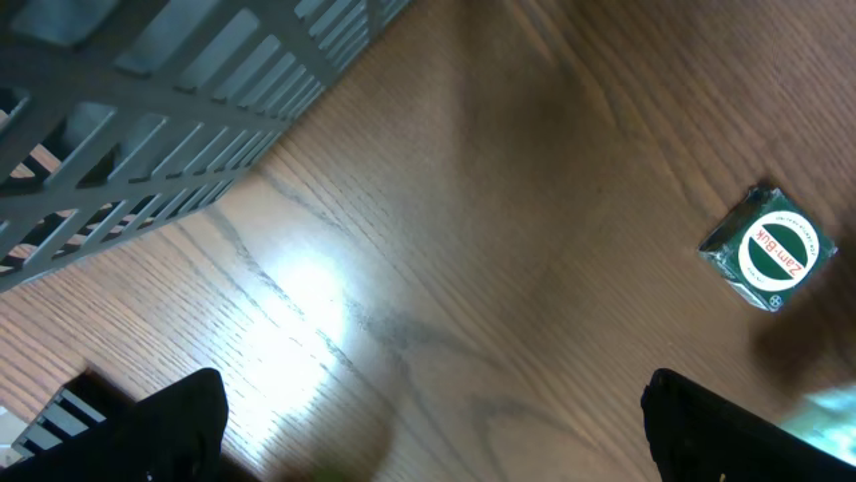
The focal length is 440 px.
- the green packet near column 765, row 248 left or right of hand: right
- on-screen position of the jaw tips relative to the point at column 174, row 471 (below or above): above
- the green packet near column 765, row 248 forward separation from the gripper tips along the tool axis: 19.8 cm
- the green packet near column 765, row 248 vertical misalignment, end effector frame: down by 6.4 cm
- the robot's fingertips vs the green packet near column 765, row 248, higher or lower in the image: lower
